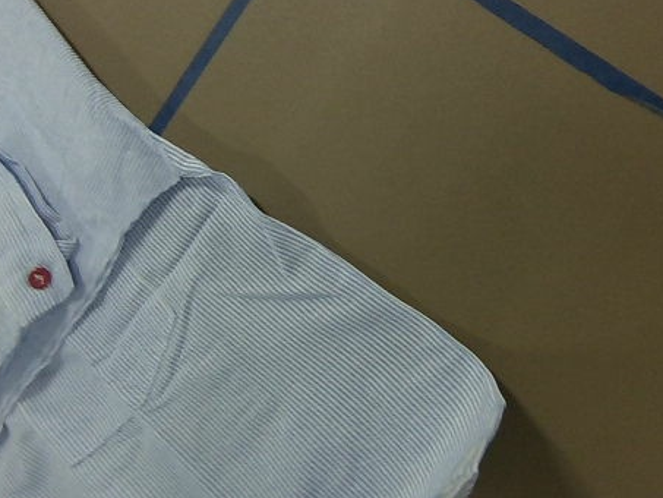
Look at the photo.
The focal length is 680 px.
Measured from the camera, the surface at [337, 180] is 352 millimeters away.
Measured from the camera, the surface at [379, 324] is 338 millimeters away.
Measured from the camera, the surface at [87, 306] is 398 millimeters away.
